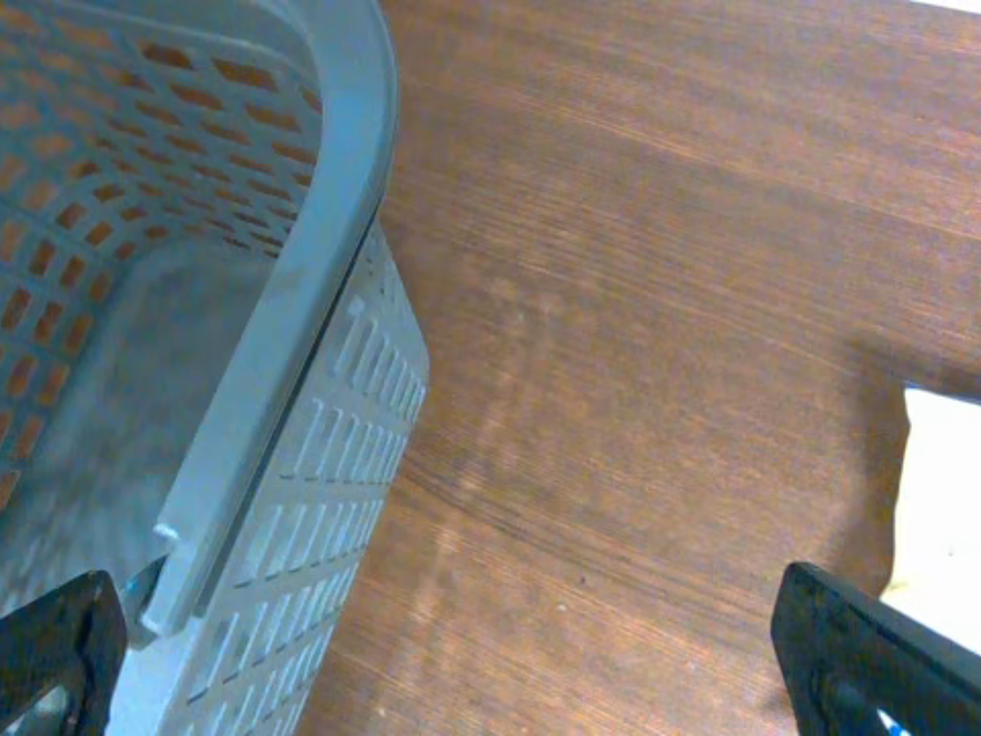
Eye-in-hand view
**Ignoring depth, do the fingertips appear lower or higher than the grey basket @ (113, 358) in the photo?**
Lower.

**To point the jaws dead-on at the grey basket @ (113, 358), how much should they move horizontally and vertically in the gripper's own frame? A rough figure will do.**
Left: 0.23 m / down: 0.12 m.

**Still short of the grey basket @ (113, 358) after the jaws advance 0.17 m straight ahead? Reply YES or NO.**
YES.

